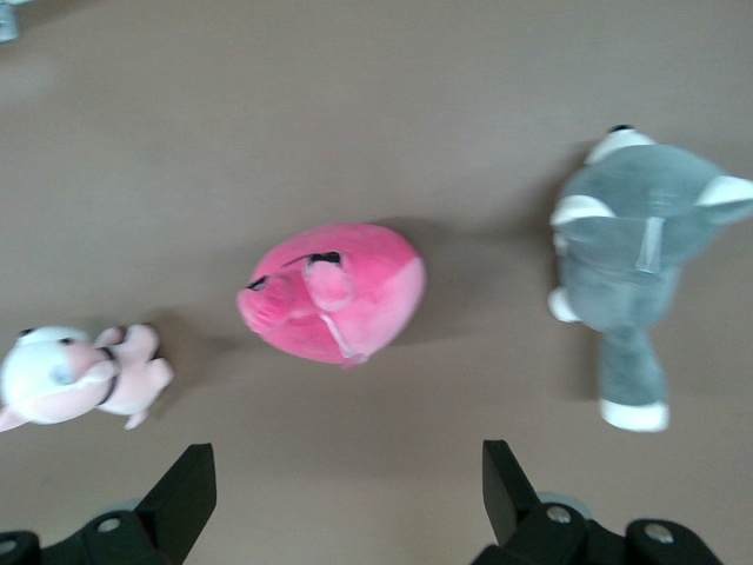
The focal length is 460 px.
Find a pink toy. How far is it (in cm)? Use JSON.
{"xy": [338, 288], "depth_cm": 36.8}
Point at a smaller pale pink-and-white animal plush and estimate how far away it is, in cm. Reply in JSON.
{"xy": [59, 376], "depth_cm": 49.7}
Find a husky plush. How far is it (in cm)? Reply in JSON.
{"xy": [647, 203], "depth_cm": 33.0}
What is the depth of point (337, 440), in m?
0.614
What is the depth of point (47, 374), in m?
0.493
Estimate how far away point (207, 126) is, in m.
0.559
